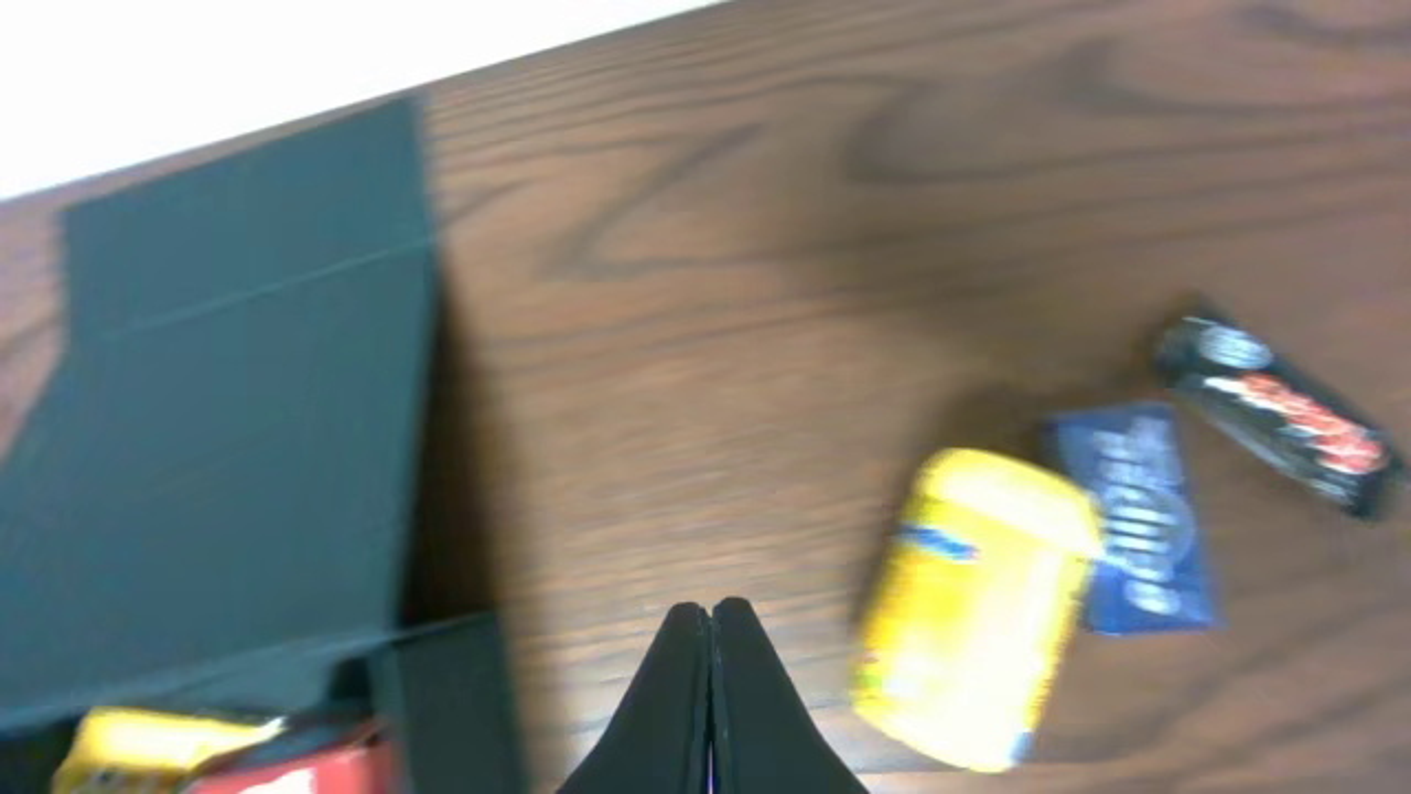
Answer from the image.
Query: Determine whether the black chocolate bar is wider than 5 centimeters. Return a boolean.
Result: false
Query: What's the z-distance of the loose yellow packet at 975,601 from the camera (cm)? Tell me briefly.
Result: I'd estimate 21.8 centimeters.
